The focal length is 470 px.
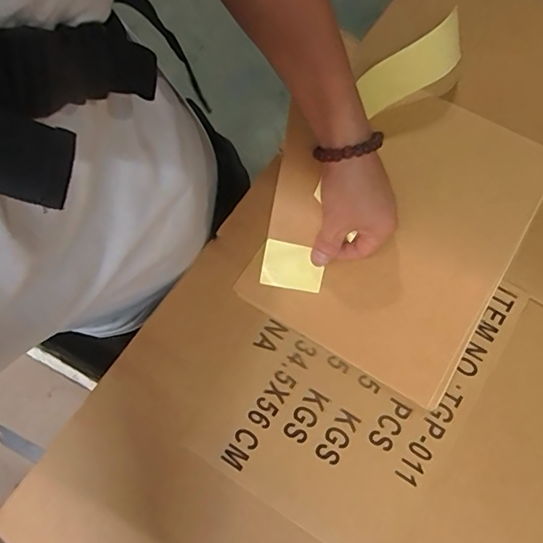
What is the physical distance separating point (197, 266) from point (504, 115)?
0.382m

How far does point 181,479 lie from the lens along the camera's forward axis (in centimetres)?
39.6

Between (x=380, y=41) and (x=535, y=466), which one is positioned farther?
(x=380, y=41)

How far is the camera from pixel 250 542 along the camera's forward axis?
1.229 ft

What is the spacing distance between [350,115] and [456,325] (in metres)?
0.215

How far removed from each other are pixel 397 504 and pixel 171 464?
19.5cm

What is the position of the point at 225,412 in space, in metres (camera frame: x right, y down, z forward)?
(-0.041, 0.126, 0.413)

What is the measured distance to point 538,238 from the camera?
445mm

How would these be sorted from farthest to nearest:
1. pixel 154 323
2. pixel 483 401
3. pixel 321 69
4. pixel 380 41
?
pixel 380 41, pixel 154 323, pixel 483 401, pixel 321 69

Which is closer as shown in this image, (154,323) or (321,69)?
(321,69)

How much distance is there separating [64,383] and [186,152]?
1.174 ft

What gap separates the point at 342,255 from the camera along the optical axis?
44.3cm

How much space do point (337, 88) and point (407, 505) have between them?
0.342 metres

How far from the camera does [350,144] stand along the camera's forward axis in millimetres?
370

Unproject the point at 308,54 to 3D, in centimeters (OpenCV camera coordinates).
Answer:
(2.9, -16.4, 36.2)

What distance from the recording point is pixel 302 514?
37.8 centimetres

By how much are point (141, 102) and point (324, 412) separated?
28.9 cm

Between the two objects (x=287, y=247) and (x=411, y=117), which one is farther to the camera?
(x=411, y=117)

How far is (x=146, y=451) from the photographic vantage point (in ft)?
1.337

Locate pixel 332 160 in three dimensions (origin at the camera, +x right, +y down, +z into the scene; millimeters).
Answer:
(50, -89, 378)

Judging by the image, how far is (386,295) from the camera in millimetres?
443

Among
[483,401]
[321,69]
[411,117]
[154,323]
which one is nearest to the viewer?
[321,69]

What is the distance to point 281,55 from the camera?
0.375 m
